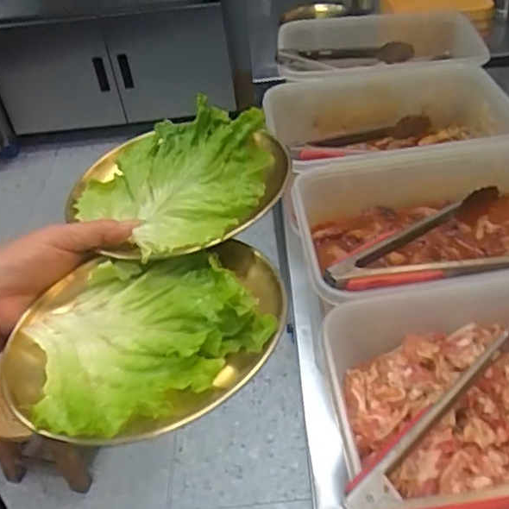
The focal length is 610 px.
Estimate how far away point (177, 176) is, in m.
0.419
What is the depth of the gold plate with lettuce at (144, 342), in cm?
35.5
